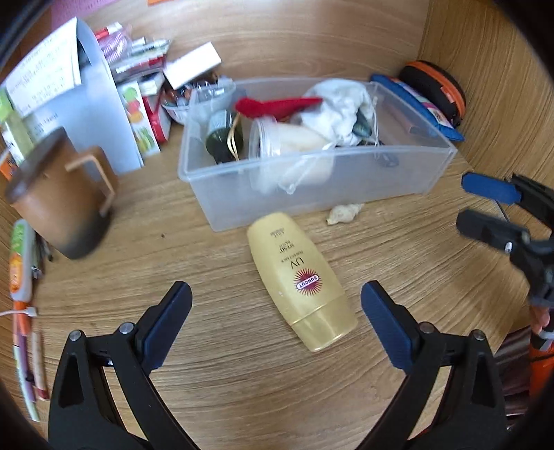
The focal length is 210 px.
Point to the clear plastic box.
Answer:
(312, 180)

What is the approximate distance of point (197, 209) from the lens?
0.20 metres

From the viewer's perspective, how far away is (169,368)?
11.5cm

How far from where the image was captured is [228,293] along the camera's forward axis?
0.501 ft

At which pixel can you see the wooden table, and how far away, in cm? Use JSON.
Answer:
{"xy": [242, 381], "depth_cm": 11.6}

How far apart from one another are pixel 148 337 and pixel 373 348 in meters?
0.15

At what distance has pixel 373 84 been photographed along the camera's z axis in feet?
0.77

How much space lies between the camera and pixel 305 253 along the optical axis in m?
0.14

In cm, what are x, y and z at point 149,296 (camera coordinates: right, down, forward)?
(-10.5, 5.9, 14.5)

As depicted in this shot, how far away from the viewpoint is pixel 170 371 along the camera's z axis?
11.3 centimetres

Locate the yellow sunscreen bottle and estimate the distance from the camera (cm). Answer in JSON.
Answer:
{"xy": [300, 282], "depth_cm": 13.3}

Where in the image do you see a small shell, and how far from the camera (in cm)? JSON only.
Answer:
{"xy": [345, 213], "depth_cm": 18.4}

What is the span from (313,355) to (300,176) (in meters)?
0.13

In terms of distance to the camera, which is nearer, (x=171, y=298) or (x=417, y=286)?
(x=171, y=298)

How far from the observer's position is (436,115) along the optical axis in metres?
0.24

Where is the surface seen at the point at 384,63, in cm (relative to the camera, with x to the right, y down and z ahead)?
(23.0, -34.1, 31.1)

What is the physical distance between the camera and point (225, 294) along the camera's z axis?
0.498 feet

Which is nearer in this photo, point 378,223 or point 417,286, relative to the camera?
point 417,286

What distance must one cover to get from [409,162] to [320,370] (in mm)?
185

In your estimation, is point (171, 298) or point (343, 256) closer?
point (171, 298)

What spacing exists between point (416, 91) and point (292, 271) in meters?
0.41
